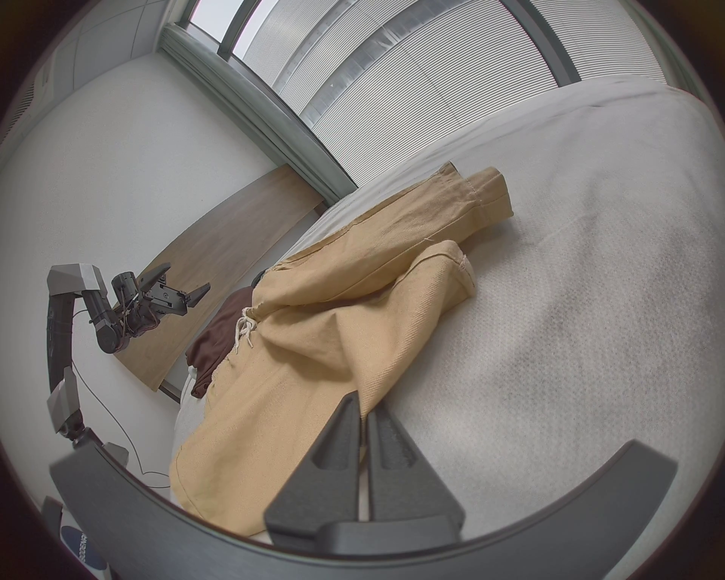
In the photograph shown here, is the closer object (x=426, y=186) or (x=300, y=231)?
(x=426, y=186)

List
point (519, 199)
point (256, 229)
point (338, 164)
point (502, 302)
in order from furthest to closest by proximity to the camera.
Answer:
point (338, 164) > point (256, 229) > point (519, 199) > point (502, 302)

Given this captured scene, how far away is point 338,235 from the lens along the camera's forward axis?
0.384m

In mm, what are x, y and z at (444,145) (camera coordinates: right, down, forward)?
(255, -452, 494)

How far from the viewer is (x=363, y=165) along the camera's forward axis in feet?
3.738

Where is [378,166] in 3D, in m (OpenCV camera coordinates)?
(0.103, -0.781, 1.107)

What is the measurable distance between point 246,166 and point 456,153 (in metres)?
1.364

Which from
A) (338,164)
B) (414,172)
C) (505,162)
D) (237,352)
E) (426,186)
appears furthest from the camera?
(338,164)

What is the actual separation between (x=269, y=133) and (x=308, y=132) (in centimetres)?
26.4

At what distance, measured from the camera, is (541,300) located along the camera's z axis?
0.066 m

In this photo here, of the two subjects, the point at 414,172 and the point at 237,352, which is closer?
the point at 237,352

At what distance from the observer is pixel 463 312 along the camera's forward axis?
90 millimetres

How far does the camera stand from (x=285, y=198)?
1154 millimetres

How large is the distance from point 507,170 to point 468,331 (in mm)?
185

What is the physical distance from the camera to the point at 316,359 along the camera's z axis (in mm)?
121

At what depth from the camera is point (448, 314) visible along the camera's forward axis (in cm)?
9.5

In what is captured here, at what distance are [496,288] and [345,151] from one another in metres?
1.381

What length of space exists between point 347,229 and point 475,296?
0.318 meters

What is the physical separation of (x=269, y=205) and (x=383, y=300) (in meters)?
1.239

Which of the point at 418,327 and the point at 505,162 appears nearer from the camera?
the point at 418,327

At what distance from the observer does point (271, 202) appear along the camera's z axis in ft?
3.569

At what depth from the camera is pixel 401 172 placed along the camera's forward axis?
53.9cm

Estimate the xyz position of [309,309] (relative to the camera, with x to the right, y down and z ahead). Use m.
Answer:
(-0.045, 0.016, 0.165)
